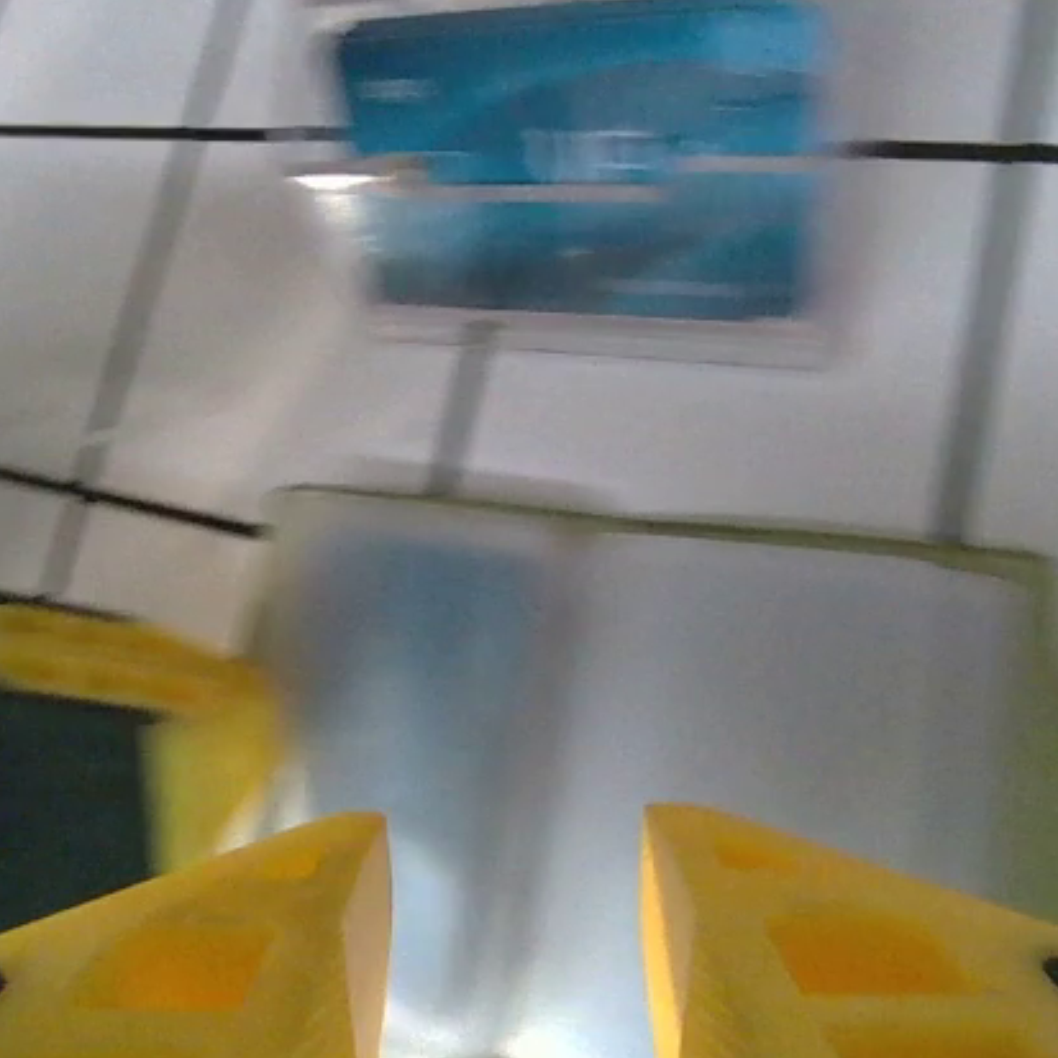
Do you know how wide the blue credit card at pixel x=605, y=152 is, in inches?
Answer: 3.1 inches.
